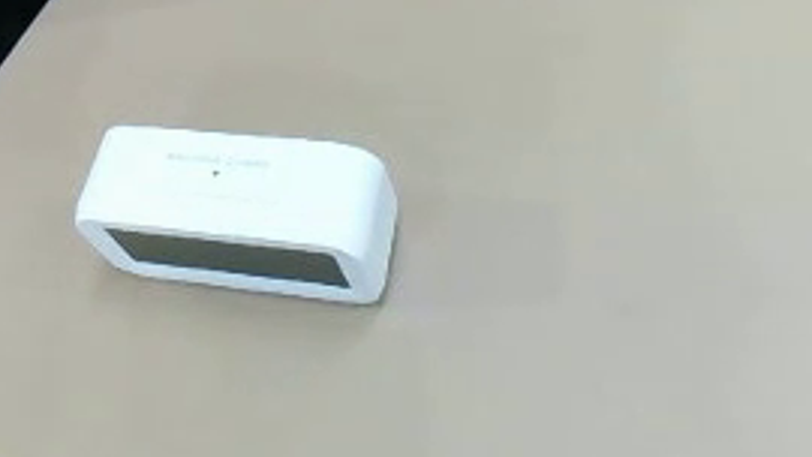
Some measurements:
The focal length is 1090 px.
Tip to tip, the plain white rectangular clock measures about 139 millimetres.
